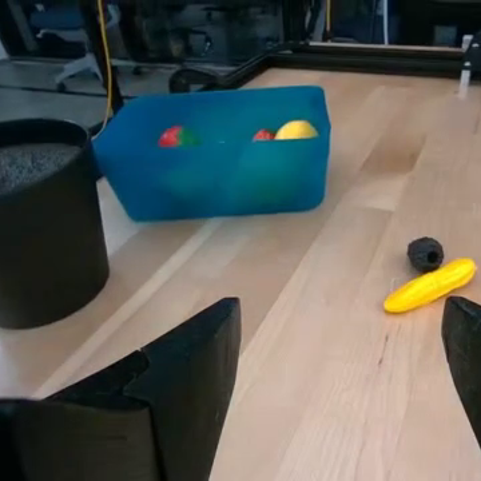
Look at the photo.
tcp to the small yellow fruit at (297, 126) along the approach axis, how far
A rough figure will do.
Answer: roughly 12 inches
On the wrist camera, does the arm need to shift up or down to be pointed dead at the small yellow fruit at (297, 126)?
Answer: up
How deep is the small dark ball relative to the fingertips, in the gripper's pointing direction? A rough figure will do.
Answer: roughly 6 inches
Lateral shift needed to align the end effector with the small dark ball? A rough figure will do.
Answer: right 3 inches
